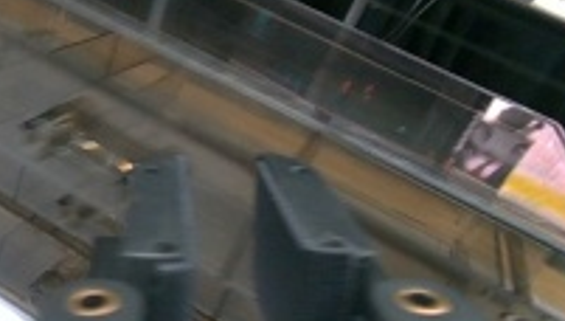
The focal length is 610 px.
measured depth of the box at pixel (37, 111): 15.8 cm
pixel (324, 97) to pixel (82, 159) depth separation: 12.1 cm
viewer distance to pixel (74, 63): 15.3 cm
